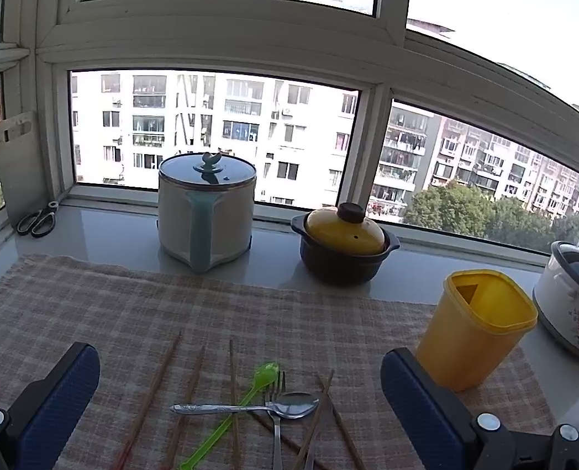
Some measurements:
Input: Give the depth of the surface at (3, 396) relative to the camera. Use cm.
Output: 25.8 cm.
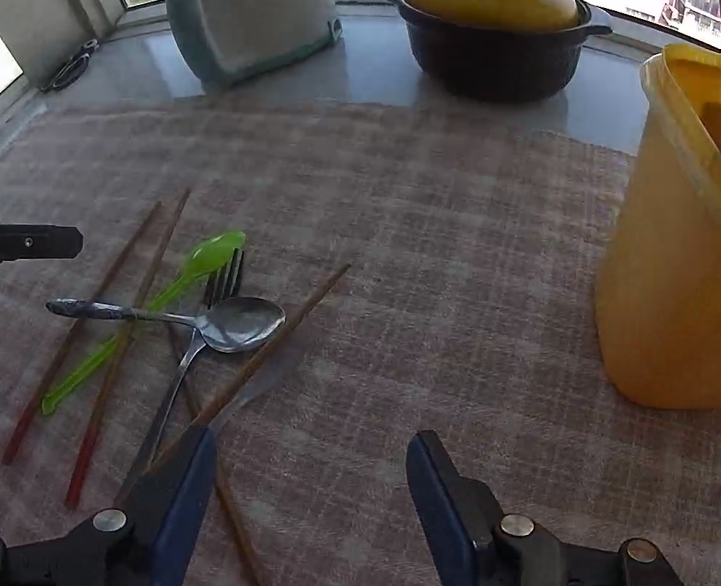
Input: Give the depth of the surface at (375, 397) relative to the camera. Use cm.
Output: 21.8 cm.
